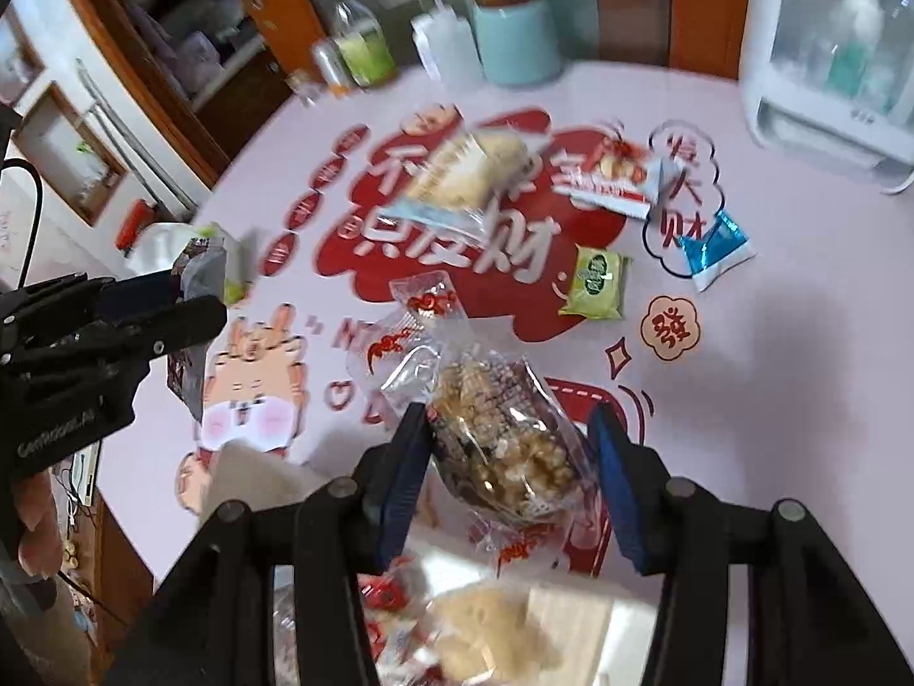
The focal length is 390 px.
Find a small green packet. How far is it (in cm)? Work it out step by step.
Location: (595, 281)
Edge pixels: (572, 281), (623, 288)
Span in pixels = sqrt((623 - 572)^2 + (288 - 281)^2) = 51 px
Actual span: about 4.1 cm
Distance = focal length * actual span / span in pixels = 390 * 4.1 / 51 = 31.4 cm
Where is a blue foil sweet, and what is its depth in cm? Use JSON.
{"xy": [713, 248], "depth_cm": 29.5}
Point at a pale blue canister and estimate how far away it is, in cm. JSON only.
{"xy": [514, 37], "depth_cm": 41.1}
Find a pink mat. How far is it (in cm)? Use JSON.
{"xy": [797, 349], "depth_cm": 26.4}
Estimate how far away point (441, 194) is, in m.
0.375
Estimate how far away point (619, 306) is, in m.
0.313
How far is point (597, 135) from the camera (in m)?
0.413
